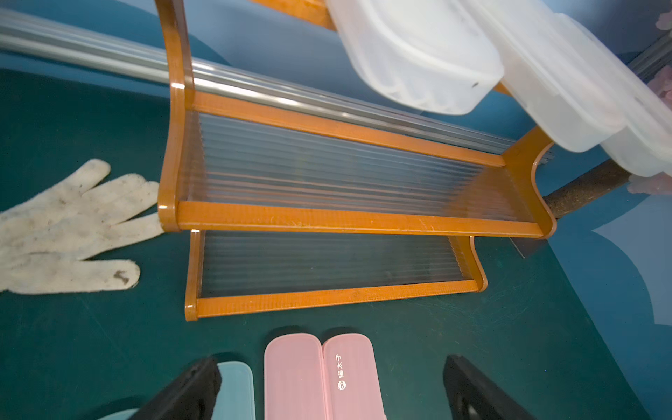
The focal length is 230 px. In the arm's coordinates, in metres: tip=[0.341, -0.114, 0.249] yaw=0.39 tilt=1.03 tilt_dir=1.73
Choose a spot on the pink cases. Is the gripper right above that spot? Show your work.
Pink cases: at (321, 377)
Spot straight below the gripper: (266, 368)
Error right in the image ≈ 0.069 m
Error up in the image ≈ -0.010 m
Image right, in the arm's axes = (cos(yaw), sin(yaw)) = (cos(0.39), sin(0.39)) = (0.925, 0.380)
Image up, in the arm's axes = (-sin(yaw), cos(yaw)) = (-0.380, 0.925)
Move = error right × image right + error up × image up = 0.069 × (0.925, 0.380) + (-0.010) × (-0.380, 0.925) = (0.068, 0.017) m
Target = tip + move = (0.341, -0.114) + (0.068, 0.017) = (0.409, -0.097) m
Distance to move = √(0.068² + 0.017²) = 0.070 m
Lined up (within 0.02 m)? 0.070 ≥ 0.02, so no
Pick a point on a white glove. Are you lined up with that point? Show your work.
White glove: at (68, 225)
Spot straight below the gripper: (266, 368)
Error right in the image ≈ -0.244 m
Error up in the image ≈ 0.136 m
Image right, in the arm's axes = (cos(yaw), sin(yaw)) = (cos(0.39), sin(0.39)) = (0.925, 0.380)
Image up, in the arm's axes = (-sin(yaw), cos(yaw)) = (-0.380, 0.925)
Move = error right × image right + error up × image up = -0.244 × (0.925, 0.380) + 0.136 × (-0.380, 0.925) = (-0.277, 0.033) m
Target = tip + move = (0.341, -0.114) + (-0.277, 0.033) = (0.064, -0.081) m
Distance to move = √((-0.277)² + 0.033²) = 0.279 m
Lined up (within 0.02 m)? 0.279 ≥ 0.02, so no
